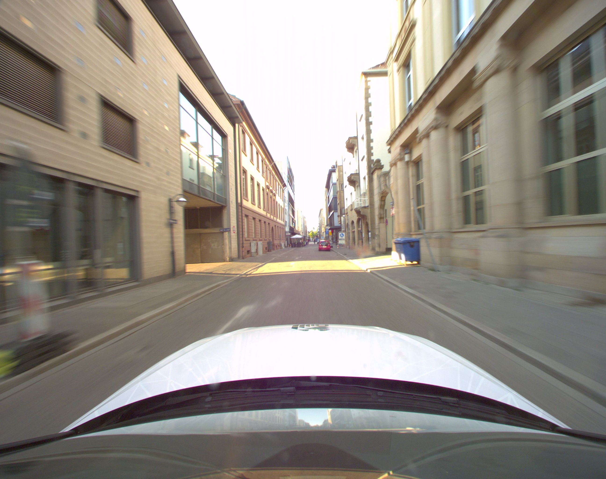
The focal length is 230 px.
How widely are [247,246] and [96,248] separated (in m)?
14.6

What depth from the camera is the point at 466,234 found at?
26.3 ft

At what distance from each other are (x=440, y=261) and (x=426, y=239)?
985 mm

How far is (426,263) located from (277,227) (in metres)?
31.4

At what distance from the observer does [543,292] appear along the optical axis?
5055mm

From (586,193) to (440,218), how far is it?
4362mm

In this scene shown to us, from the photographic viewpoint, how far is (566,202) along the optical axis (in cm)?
509

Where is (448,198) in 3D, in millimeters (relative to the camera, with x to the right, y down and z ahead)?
(5567, -1533, 8948)

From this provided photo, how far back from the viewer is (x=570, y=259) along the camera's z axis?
4685 mm

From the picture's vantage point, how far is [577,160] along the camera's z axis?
191 inches

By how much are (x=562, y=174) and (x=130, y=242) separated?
41.3 feet

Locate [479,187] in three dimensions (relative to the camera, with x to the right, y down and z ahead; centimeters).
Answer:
(585, -169, 768)

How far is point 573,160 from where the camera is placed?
194 inches

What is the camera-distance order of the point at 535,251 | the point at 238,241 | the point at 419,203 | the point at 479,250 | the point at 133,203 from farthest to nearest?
the point at 238,241 > the point at 419,203 > the point at 133,203 > the point at 479,250 > the point at 535,251

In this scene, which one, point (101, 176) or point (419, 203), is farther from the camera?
point (419, 203)

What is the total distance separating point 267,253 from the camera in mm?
28426

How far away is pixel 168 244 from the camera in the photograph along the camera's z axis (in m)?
9.78

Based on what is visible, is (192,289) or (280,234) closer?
(192,289)

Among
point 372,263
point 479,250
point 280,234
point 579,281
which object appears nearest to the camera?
point 579,281

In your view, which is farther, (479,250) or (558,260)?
(479,250)

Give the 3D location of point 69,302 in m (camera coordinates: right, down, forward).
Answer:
(-6.04, 1.61, 5.76)

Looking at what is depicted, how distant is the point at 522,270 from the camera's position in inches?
228

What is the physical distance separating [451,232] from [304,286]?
6.19 meters
